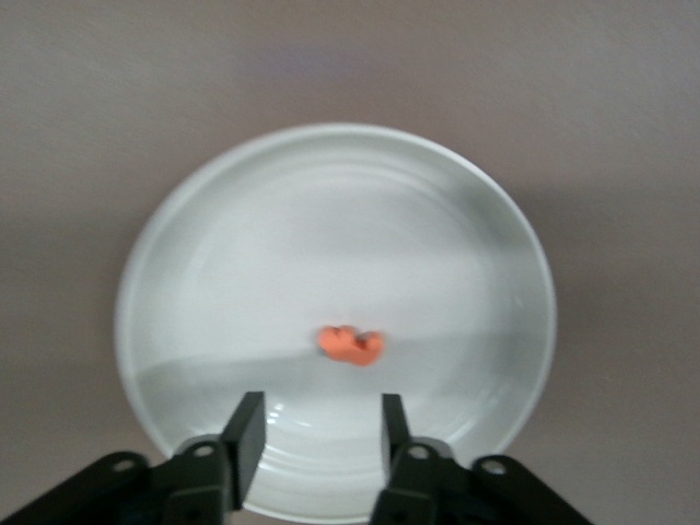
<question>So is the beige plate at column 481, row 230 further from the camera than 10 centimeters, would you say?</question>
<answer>Yes.</answer>
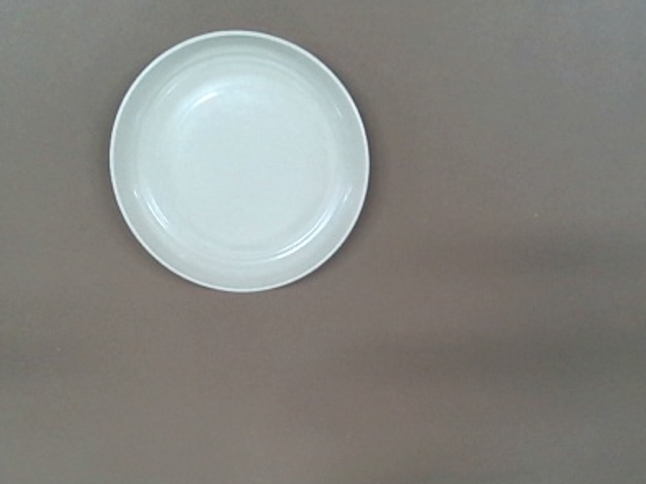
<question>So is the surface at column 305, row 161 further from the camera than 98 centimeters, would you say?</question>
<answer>No.</answer>
